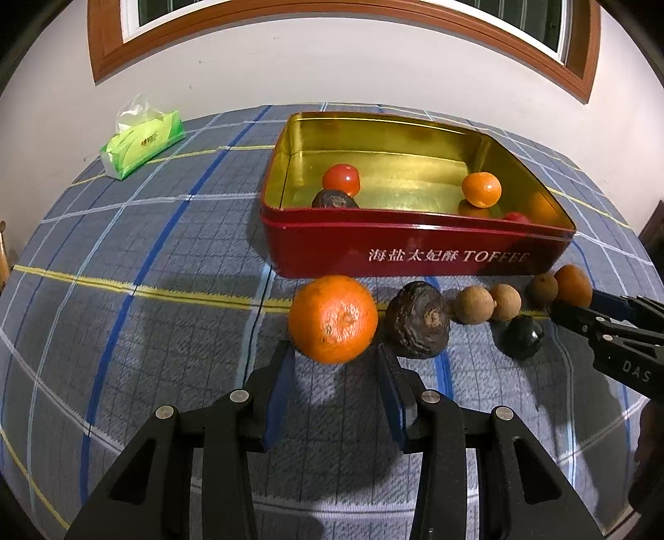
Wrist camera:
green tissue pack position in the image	(141, 143)
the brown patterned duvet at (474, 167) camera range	Brown patterned duvet not visible
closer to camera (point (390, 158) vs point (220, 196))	Point (220, 196)
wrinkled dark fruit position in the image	(418, 319)
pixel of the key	No key in this image
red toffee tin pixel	(415, 249)
